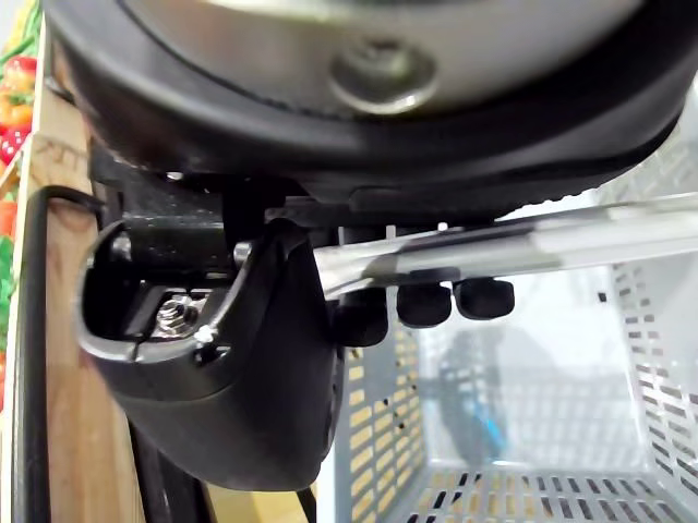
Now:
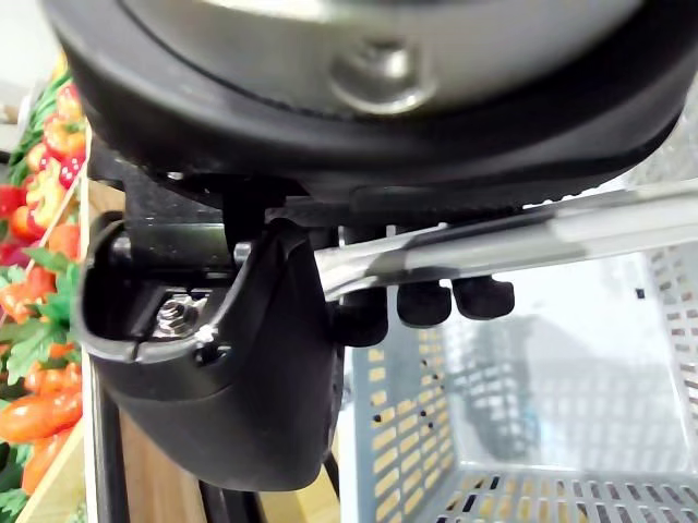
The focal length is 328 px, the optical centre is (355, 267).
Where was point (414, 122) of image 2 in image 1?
on the gripper
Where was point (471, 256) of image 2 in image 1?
moved
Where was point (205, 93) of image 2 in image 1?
moved
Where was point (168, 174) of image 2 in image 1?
on the gripper
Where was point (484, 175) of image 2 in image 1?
on the gripper
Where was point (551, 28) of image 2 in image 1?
on the gripper
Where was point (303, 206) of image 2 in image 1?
on the gripper
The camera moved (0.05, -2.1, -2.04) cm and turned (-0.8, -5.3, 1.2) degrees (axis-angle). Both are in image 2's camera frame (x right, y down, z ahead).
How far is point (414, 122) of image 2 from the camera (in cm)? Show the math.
In image 1: it moves with the camera, so can't triangulate
Depth ≈ 4.9 cm
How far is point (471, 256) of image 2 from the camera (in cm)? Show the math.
In image 1: it moved, so can't triangulate
Depth ≈ 8.4 cm
